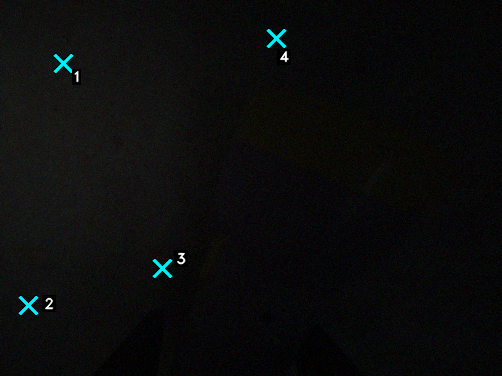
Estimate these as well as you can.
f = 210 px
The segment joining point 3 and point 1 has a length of 8.2 cm.
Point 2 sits 8.9 cm from the camera.
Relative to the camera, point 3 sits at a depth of 8.8 cm.
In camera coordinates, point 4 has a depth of 7.2 cm.
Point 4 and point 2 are 15.4 cm apart.
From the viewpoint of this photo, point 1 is 6.9 cm away.
